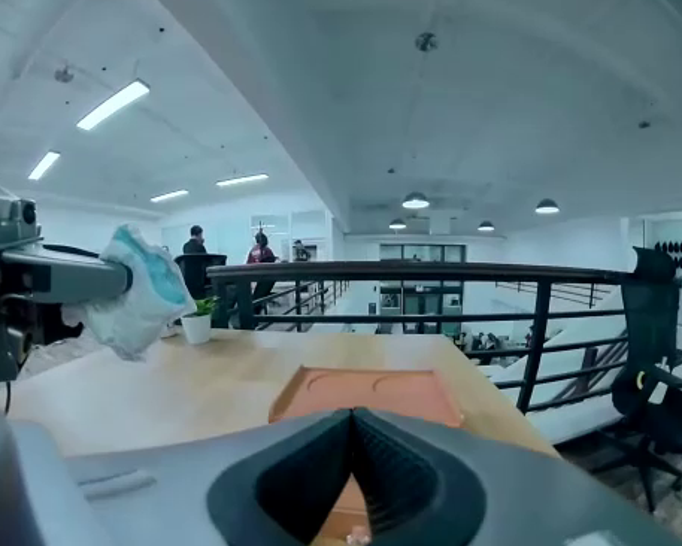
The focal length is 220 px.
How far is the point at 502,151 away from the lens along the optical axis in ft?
12.95

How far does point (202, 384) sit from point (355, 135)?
4.67 meters

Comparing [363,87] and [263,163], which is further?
[263,163]

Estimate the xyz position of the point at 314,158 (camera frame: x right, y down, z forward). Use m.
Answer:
(-0.313, -1.313, 2.478)

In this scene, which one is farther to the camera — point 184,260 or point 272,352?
point 184,260

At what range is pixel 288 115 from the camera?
1625 mm

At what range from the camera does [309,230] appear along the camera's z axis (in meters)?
5.76

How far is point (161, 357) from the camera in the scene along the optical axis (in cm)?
58.0

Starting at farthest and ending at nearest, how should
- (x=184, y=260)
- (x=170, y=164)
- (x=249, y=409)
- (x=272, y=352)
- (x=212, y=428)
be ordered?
(x=170, y=164) → (x=184, y=260) → (x=272, y=352) → (x=249, y=409) → (x=212, y=428)

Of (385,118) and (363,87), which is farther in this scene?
(385,118)

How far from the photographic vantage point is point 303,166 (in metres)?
2.57

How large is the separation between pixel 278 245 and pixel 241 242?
40.48 inches

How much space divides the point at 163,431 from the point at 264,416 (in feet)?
0.61

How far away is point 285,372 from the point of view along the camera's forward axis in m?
0.53

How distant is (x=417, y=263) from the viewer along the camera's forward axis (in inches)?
36.07

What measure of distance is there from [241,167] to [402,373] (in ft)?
20.62

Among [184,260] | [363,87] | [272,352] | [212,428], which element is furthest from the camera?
[363,87]

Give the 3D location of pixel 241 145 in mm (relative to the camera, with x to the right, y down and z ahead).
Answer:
(-2181, -2816, 4469)

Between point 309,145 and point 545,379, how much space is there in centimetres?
274.6

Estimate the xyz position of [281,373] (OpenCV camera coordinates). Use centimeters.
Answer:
(-15.1, 24.8, 51.8)

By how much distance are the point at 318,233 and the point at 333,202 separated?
1.74 metres

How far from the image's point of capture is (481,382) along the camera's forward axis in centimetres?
42.6

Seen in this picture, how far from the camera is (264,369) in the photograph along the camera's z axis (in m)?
0.54
